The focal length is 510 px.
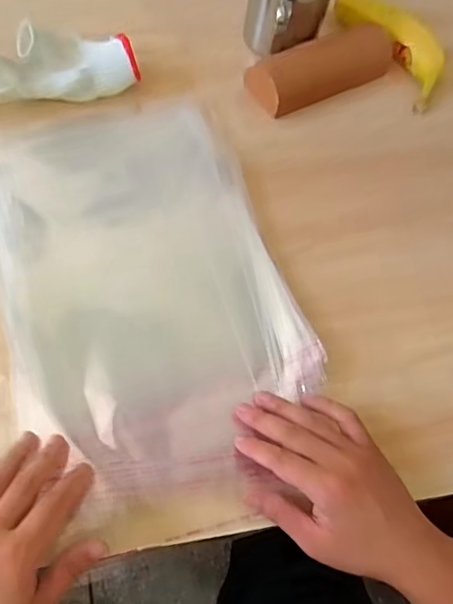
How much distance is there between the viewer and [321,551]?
0.352 m

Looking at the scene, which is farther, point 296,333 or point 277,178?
point 277,178

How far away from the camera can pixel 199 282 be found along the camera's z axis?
1.555 feet

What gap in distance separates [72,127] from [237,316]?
27.4cm

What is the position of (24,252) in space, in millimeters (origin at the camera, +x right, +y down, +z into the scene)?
(-185, -45, 462)

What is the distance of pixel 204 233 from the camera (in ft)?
1.632

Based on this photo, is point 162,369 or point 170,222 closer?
point 162,369

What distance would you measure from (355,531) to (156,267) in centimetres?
27.9

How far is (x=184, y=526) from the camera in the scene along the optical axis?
370 mm

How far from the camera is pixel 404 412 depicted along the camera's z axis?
453mm

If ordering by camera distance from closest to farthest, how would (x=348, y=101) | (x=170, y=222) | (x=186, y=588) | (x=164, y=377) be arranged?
(x=164, y=377), (x=170, y=222), (x=348, y=101), (x=186, y=588)

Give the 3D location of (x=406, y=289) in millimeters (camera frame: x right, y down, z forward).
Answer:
(168, -9, 515)

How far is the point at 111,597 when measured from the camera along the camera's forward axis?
1025mm

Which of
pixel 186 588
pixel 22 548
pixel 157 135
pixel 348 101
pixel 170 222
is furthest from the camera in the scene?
pixel 186 588

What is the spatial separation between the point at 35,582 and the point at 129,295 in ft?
0.823

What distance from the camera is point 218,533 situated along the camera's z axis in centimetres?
37.5

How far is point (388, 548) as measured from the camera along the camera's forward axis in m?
0.336

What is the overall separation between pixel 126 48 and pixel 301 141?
0.205 metres

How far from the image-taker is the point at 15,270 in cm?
45.1

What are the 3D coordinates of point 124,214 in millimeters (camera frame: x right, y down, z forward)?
(-100, -83, 503)

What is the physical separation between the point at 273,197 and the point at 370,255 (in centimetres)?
11.2

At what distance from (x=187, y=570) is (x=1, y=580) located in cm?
93.2
